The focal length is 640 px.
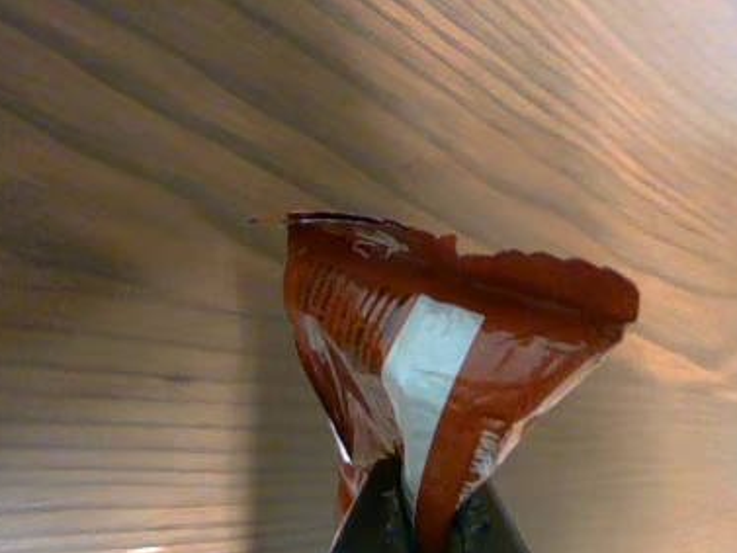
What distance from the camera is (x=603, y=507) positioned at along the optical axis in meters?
0.253

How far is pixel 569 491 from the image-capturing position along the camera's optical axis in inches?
9.27

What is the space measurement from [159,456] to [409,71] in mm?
114

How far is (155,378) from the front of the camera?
0.133 metres

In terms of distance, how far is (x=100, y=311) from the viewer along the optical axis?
0.413 feet

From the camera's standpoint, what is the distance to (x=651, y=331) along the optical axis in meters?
0.269

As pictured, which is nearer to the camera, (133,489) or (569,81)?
(133,489)

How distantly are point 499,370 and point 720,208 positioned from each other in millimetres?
287

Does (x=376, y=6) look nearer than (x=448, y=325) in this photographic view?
No

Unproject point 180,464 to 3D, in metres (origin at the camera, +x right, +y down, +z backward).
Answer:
(-0.040, 0.040, -0.138)

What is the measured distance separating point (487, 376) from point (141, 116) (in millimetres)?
90

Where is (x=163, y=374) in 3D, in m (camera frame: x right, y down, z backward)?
(-0.042, 0.020, -0.134)

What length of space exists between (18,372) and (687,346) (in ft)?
0.915

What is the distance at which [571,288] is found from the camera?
0.083 meters

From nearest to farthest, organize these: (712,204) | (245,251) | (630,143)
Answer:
(245,251)
(630,143)
(712,204)

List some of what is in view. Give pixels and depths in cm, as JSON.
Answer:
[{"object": "packet", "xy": [444, 354], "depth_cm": 7.7}]

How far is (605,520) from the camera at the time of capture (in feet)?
0.835

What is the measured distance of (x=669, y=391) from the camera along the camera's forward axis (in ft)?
0.932
